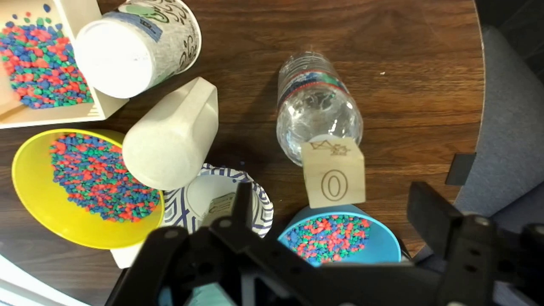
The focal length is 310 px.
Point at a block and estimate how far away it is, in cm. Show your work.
Position in the image: (334, 174)
Edge pixels: (303, 173), (364, 166)
Apparent size = √((364 - 303)² + (173 - 166)²) = 61 px
Physical size ≈ 3.1 cm
Distance = focal length · physical size / apparent size = 310 · 3.1 / 61 = 15.8 cm
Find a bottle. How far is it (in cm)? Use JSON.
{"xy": [318, 114], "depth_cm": 21.1}
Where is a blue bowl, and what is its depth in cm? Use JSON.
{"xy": [382, 242], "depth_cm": 43.6}
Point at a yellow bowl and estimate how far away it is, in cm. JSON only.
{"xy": [38, 186], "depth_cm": 38.7}
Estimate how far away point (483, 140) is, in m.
1.12
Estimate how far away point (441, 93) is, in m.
0.37
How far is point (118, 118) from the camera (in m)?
0.40
